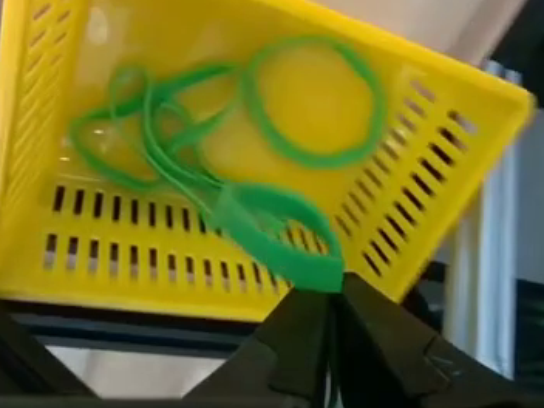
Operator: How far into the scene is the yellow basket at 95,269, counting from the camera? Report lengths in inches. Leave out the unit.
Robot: 7.1
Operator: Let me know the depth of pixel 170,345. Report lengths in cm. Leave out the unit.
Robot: 21.4
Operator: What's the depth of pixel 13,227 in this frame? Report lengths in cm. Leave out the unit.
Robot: 15.9
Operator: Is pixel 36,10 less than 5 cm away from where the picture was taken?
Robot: no
